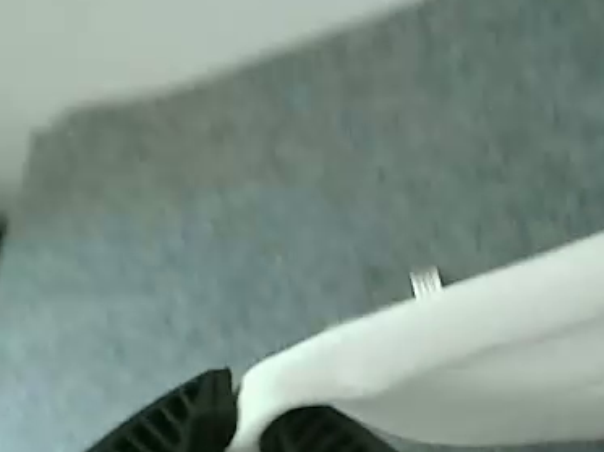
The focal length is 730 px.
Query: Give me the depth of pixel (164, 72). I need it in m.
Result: 0.553 meters
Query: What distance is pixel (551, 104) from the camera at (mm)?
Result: 395 millimeters
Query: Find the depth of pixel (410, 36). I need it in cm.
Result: 46.6 centimeters
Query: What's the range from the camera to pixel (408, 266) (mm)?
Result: 386 millimeters
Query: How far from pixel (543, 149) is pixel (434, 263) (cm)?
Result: 8.0 centimeters
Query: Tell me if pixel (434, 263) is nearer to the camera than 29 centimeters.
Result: no
